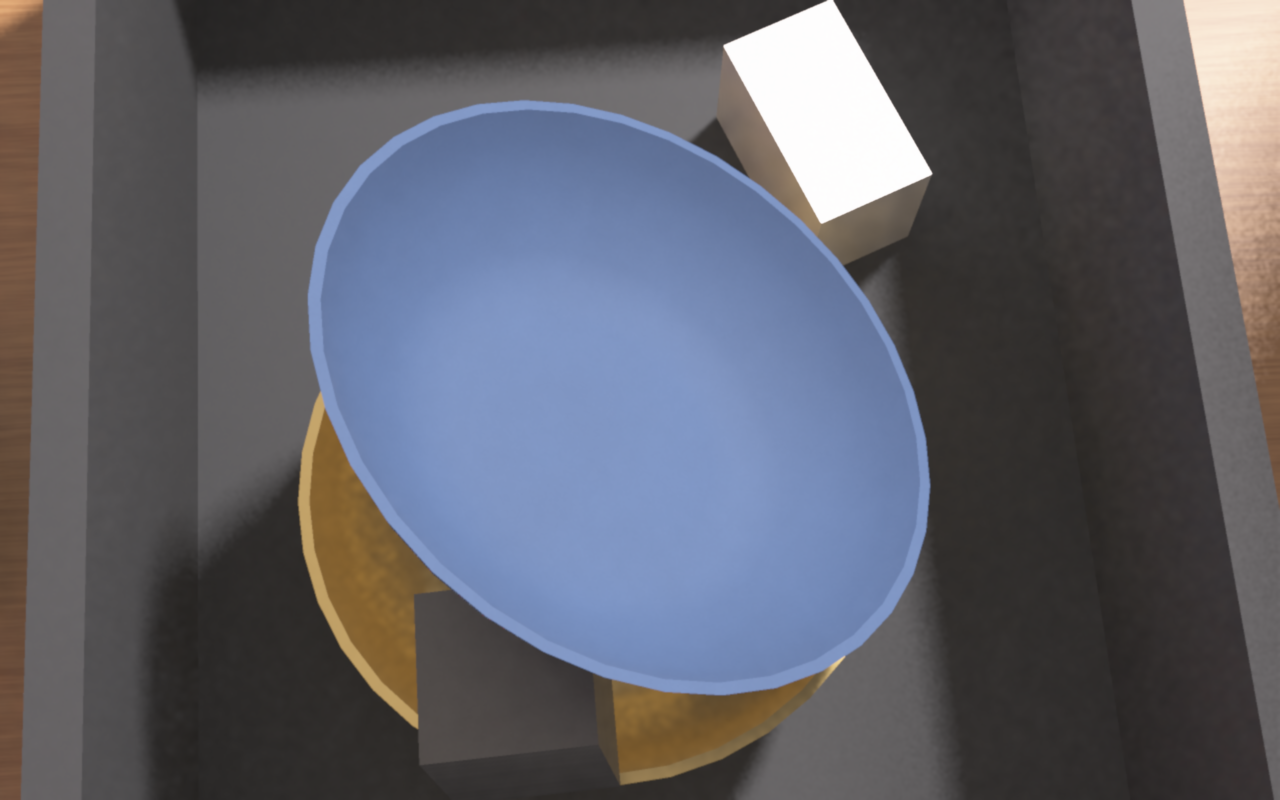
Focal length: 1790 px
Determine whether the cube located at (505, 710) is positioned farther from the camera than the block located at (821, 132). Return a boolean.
False
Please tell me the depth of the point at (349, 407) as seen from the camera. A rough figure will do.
41 cm.
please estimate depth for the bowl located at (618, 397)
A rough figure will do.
47 cm.
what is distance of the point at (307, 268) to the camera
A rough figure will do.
57 cm.
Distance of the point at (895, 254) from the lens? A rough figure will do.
58 cm.
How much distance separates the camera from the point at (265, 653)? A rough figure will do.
54 cm.
